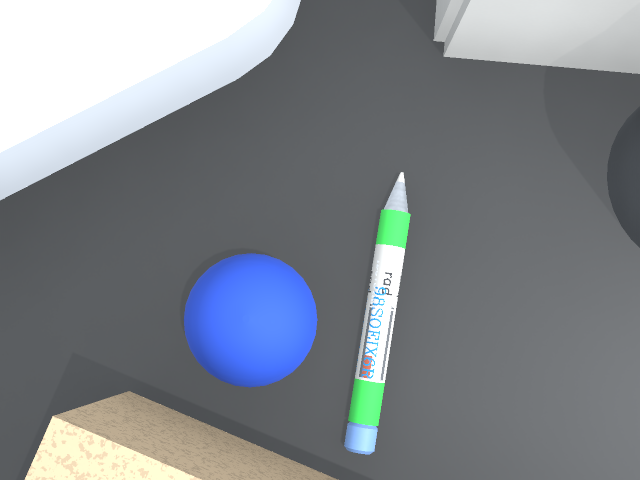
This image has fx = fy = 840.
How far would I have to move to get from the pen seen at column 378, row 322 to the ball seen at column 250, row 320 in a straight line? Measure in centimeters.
4.6cm
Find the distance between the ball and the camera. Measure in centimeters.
22.0cm
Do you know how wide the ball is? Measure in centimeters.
3.6cm
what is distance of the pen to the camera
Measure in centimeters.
24.9cm
